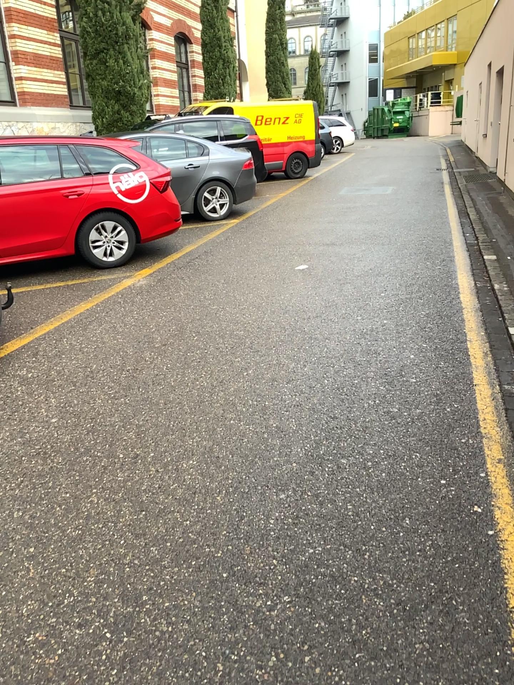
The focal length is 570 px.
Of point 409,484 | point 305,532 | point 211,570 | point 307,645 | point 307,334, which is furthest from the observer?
point 307,334

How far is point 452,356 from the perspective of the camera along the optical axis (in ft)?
12.3

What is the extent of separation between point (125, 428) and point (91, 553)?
0.95m

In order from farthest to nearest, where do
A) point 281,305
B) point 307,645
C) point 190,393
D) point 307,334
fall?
point 281,305 > point 307,334 > point 190,393 > point 307,645

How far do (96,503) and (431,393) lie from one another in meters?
1.92

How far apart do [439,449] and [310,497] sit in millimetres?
724

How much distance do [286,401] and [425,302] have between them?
1987 mm

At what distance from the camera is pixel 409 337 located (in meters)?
4.06

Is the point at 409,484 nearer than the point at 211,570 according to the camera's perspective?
No

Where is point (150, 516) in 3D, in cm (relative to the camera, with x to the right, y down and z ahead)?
(-44, 75, 234)

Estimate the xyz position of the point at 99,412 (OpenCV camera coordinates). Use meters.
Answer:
(-0.89, 0.44, 3.23)

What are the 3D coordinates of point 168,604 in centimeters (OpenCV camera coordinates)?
(-29, 91, 191)

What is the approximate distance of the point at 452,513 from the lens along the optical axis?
7.50 feet

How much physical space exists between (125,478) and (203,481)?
36 centimetres

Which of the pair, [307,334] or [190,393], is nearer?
[190,393]

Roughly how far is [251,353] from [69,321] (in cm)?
174

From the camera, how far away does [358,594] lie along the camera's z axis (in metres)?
1.92

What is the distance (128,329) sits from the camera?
4535 mm

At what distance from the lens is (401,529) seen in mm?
2215

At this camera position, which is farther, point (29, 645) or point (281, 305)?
point (281, 305)

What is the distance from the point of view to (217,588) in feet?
6.47

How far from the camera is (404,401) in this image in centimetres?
320

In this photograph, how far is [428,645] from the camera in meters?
1.74
